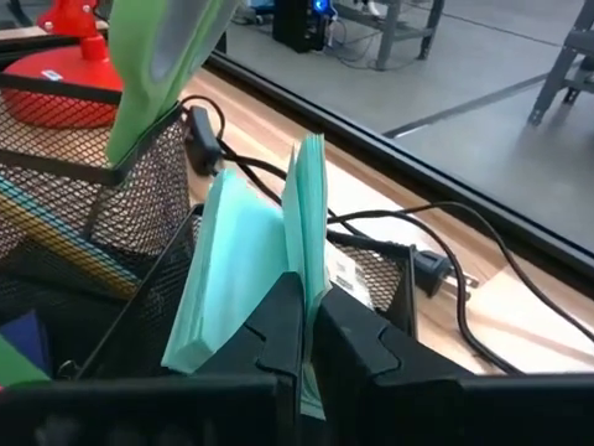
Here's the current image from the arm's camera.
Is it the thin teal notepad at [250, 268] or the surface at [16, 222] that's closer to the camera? the thin teal notepad at [250, 268]
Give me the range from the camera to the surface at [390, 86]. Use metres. 2.811 m
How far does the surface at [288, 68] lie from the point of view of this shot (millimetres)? 2879 mm
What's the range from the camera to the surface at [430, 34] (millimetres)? 3287 mm
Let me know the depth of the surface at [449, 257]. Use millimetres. 230 mm
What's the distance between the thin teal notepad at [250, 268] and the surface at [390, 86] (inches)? 115.6 in
